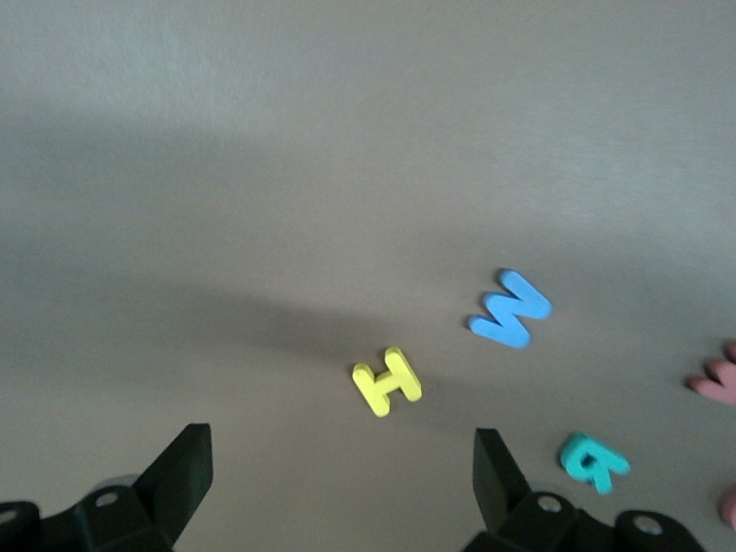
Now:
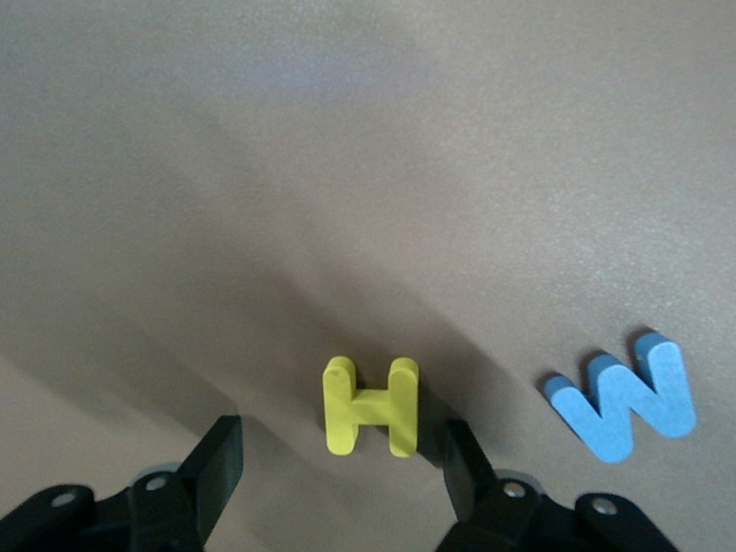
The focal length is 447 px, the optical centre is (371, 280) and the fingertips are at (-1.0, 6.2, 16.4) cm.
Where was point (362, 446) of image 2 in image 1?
[394, 406]
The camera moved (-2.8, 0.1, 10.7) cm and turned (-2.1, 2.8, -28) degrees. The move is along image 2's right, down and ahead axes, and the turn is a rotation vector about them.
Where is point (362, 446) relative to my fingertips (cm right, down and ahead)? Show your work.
Match in image 1: (394, 406)
Lens distortion: small
With the camera's turn undone = (394, 406) rotated by (2.1, -2.8, 28) degrees = (315, 380)
Parallax in y = 380 − 446 = -66 px
Pixels from centre = 380 − 280 = 100 px
Depth = (focal length × move down − pixels from centre × move ahead) / parallax = (447 × 0.1 − 100 × 10.7) / (-66) = (44.7 − 1070) / (-66) = -1025.3 / (-66) = 15.5 cm
Right of the camera = (x − centre x) × depth / focal length = (362 − 371) × 15.5 / 447 = -0.3 cm
Down from the camera = (y − centre y) × depth / focal length = (446 − 280) × 15.5 / 447 = 5.8 cm
Offset = (right, down, depth) − fingertips = (-0.3, 5.8, 15.5) − (-1.0, 6.2, 16.4) = (0.7, -0.4, -0.9) cm
Between the fingers? yes
